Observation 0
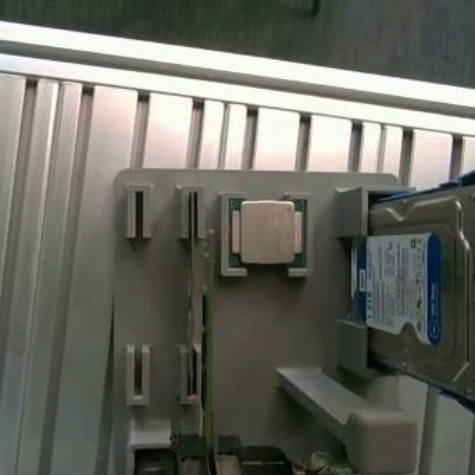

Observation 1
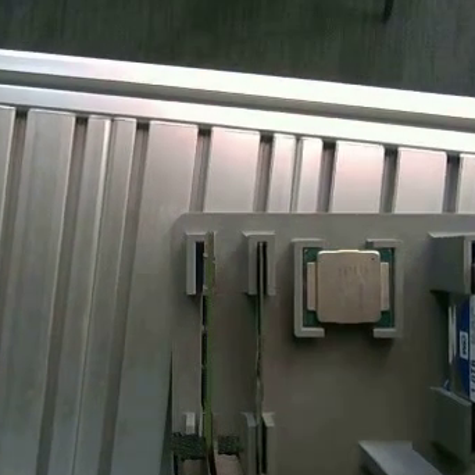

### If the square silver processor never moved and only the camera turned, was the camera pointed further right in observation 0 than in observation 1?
Yes.

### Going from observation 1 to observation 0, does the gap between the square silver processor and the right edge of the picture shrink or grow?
Grow.

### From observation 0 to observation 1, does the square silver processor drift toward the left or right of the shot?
Right.

